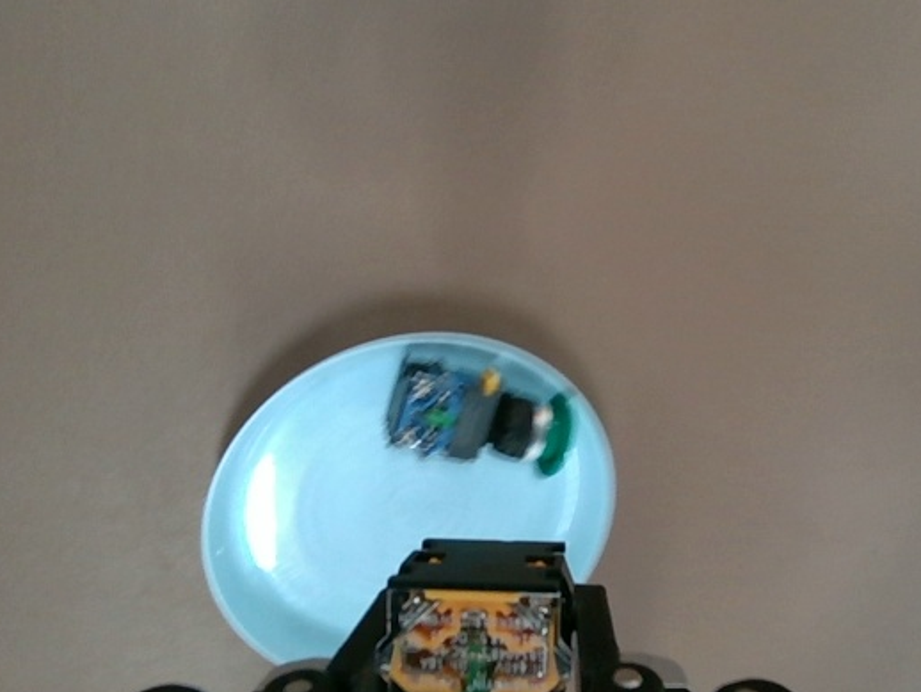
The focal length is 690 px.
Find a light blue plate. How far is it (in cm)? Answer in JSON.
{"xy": [317, 507], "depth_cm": 31.2}
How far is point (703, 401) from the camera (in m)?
0.356
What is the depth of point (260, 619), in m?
0.314
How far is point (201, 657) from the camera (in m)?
0.324
